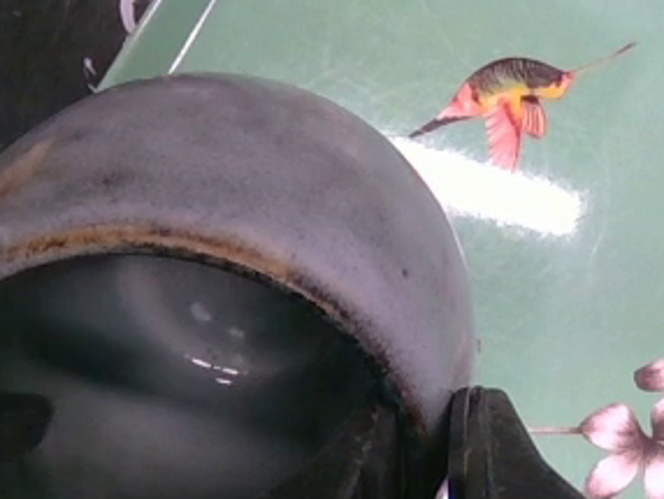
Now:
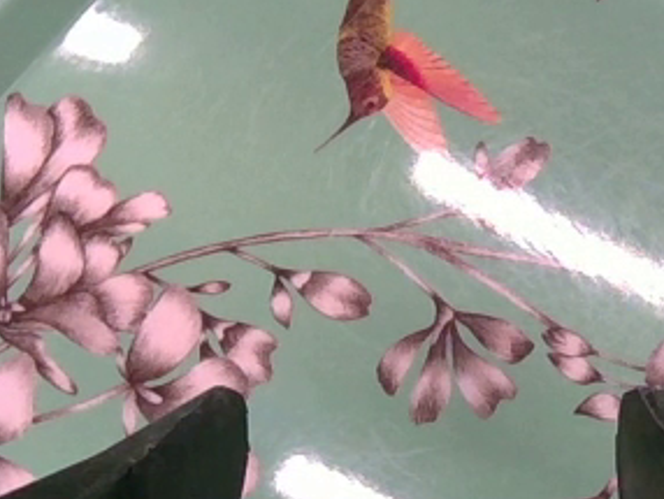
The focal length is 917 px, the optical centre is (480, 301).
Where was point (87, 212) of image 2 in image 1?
hidden
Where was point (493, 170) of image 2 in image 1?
hidden
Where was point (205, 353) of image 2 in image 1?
out of view
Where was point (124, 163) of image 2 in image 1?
hidden
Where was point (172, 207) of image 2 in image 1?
hidden
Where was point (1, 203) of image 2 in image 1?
out of view
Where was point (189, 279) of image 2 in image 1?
out of view
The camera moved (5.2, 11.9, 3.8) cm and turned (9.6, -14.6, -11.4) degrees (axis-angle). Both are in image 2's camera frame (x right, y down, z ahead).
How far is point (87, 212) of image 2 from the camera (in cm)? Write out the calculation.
Same point in image 1: hidden, so can't triangulate
Depth by eye ≈ 27.5 cm
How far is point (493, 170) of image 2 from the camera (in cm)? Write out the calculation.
Same point in image 1: hidden, so can't triangulate
Depth by eye ≈ 26.7 cm
